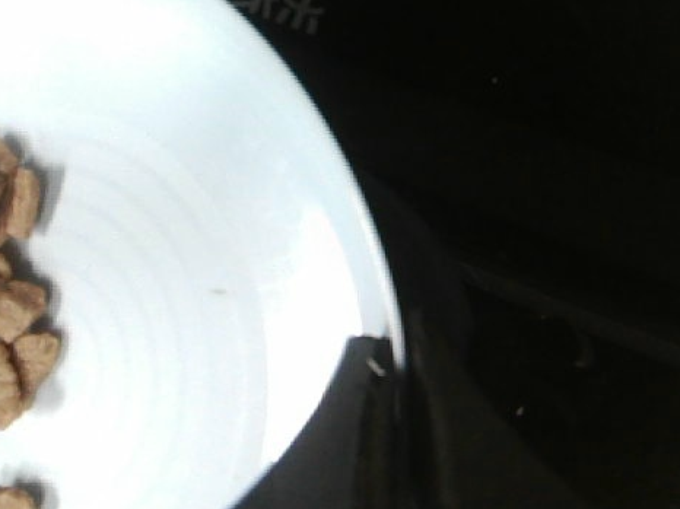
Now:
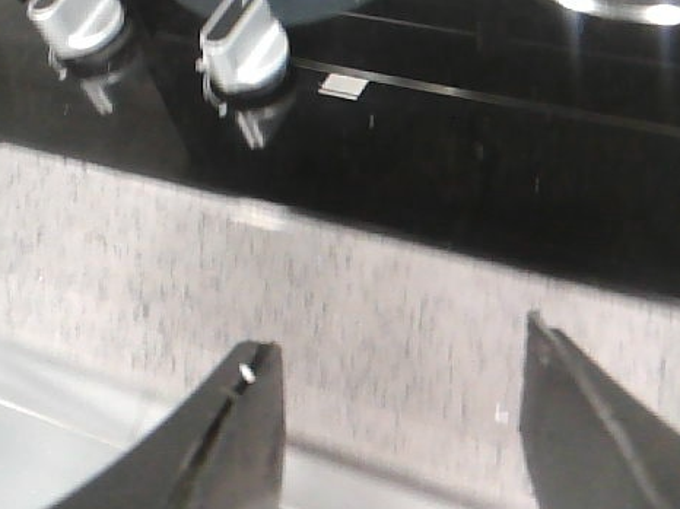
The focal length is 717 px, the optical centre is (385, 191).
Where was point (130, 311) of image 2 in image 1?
out of view
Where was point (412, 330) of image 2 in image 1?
out of view
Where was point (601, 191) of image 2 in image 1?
out of view
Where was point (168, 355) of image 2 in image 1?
out of view
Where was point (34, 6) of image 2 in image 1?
out of view
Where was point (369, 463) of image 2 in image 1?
out of view
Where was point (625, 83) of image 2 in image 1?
out of view
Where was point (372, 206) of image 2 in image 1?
out of view
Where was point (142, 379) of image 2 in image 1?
out of view
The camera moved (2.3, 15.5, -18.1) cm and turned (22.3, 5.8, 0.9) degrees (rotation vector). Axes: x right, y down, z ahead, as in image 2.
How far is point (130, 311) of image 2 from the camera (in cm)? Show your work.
Same point in image 1: out of view, so can't triangulate
Depth by eye ≈ 30.2 cm
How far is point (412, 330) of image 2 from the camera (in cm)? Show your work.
Same point in image 1: out of view, so can't triangulate
Depth by eye ≈ 28.3 cm
